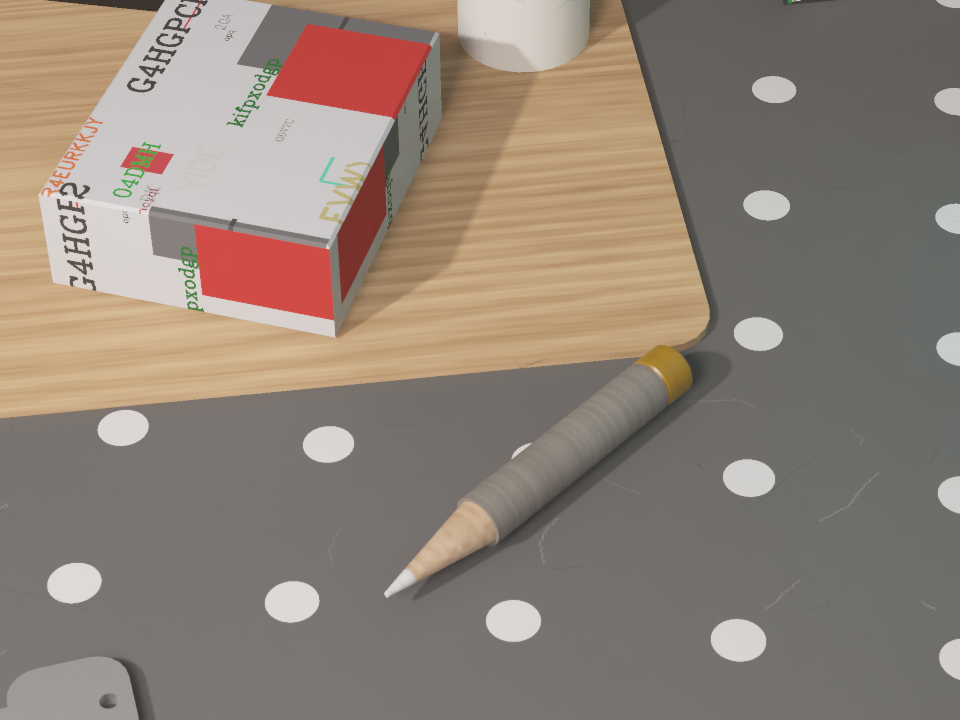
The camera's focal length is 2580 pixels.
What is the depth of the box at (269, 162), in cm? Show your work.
True span: about 8.0 cm
Opposite edges: (84, 126), (407, 189)
Apparent span = sqrt((407 - 84)^2 + (189 - 126)^2) = 329 px
Depth = focal length * true span / apparent span = 2580 * 8.0 / 329 = 62.7 cm
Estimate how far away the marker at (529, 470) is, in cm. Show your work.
True span: about 1.2 cm
Opposite edges: (518, 455), (552, 498)
Apparent span = sqrt((552 - 518)^2 + (498 - 455)^2) = 55 px
Depth = focal length * true span / apparent span = 2580 * 1.2 / 55 = 56.3 cm
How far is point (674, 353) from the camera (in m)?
0.581
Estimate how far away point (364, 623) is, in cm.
54.0
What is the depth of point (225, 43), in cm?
63.6
